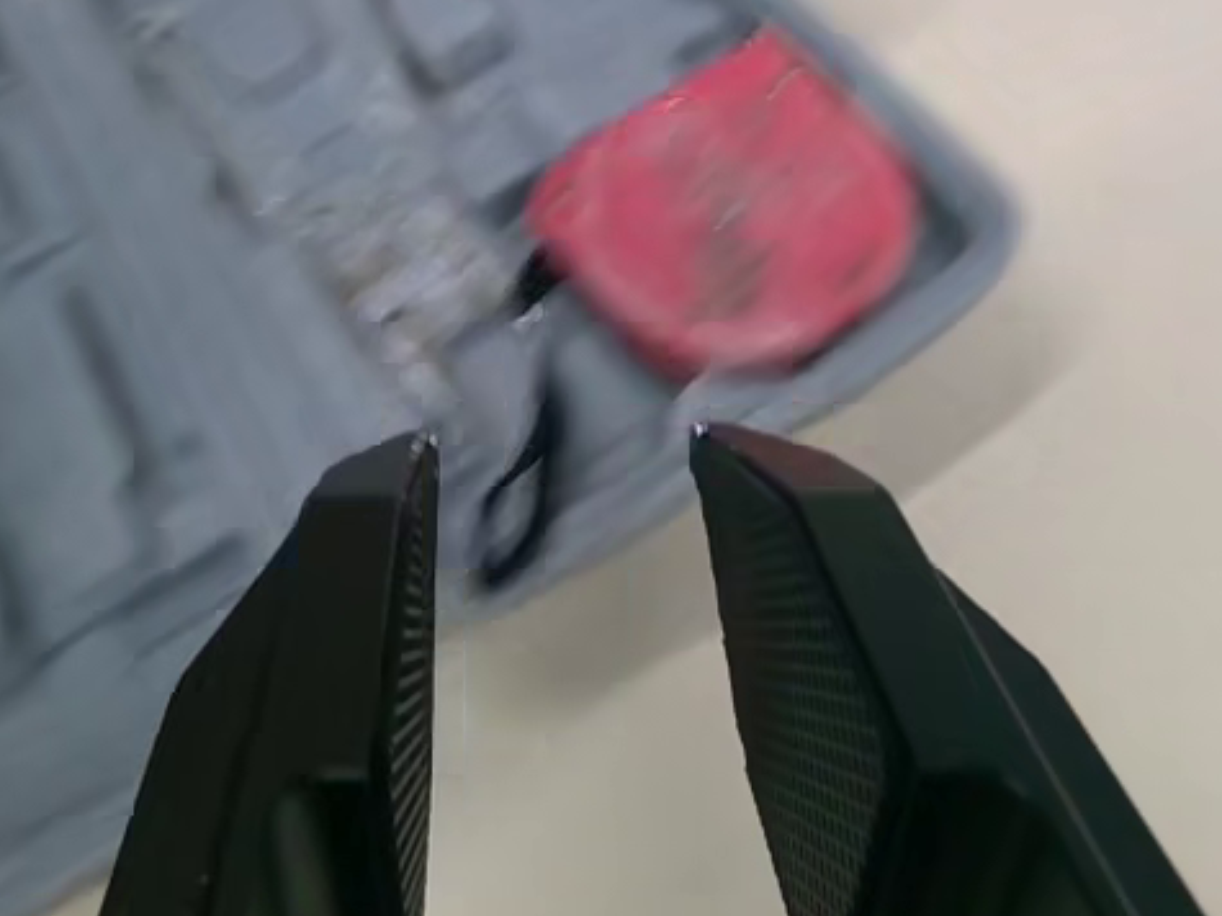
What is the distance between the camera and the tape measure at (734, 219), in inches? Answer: about 6.8 inches
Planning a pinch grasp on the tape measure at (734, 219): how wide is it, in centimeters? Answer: about 5.9 centimeters
